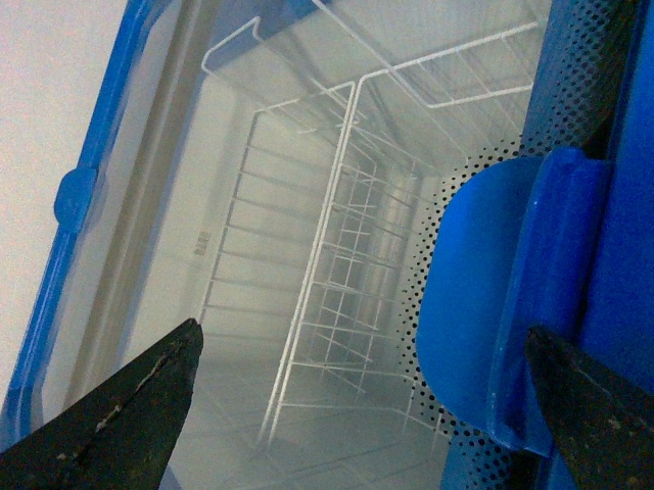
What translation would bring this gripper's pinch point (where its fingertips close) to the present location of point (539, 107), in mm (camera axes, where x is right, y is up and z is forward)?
(65, 71, 39)

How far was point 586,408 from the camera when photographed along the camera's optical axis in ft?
0.257

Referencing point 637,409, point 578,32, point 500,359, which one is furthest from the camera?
point 578,32

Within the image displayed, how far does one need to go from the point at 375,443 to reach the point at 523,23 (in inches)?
15.32

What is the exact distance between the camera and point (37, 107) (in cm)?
48.2

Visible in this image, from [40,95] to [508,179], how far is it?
1.844ft

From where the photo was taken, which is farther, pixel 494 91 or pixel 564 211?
pixel 494 91

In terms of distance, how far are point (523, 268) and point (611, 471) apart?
0.146ft

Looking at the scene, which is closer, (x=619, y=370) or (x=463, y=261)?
(x=619, y=370)

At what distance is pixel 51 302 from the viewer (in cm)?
48.9

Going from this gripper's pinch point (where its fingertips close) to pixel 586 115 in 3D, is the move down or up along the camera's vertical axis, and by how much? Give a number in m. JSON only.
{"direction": "up", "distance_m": 0.062}

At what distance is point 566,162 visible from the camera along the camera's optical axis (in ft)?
0.338

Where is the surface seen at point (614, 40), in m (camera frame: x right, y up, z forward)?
(0.085, 0.062, 0.119)

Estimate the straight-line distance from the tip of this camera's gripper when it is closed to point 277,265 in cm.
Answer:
52.4

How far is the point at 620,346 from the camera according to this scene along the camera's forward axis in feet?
0.290

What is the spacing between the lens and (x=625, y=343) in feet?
0.287

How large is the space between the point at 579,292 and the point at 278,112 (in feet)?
1.728

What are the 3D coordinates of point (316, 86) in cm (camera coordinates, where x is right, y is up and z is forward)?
(-1.2, 18.7, 46.1)

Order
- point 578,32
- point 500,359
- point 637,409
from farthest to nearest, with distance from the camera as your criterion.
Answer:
point 578,32 → point 500,359 → point 637,409

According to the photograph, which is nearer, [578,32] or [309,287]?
[578,32]

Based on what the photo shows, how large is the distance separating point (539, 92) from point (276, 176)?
489mm

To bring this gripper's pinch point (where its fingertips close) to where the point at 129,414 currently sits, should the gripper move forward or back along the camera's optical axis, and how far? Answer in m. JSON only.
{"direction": "back", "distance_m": 0.032}

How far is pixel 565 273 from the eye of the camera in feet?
0.329

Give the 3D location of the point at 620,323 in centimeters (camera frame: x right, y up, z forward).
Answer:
(6.5, -1.6, 9.0)

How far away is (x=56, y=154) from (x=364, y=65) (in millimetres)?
386

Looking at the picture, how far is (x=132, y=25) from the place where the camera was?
519 millimetres

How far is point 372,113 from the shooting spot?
475mm
